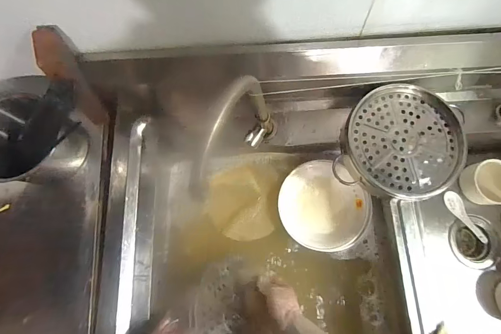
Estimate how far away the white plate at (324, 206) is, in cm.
62.3
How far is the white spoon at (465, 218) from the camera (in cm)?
70.7
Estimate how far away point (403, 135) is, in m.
0.517
